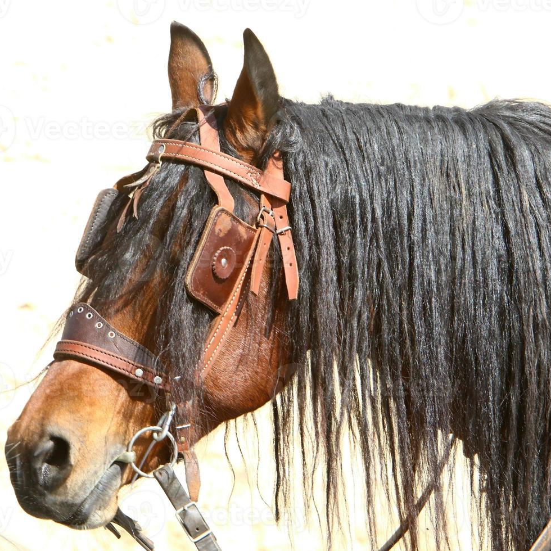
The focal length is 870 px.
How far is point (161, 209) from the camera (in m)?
1.20
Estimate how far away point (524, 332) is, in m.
1.20
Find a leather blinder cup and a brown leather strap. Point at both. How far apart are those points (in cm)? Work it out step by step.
Leather blinder cup: pixel (220, 258), depth ≈ 116.1 cm
Brown leather strap: pixel (225, 318), depth ≈ 118.7 cm
Difference in the image plane ≈ 8.1 cm
Depth difference = 118.7 − 116.1 = 2.6 cm
Straight-line distance = √(difference in the image plane² + depth difference²) = √(8.1² + 2.6²) = 8.5 cm
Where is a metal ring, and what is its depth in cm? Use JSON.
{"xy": [138, 436], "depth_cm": 116.5}
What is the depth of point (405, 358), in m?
1.22
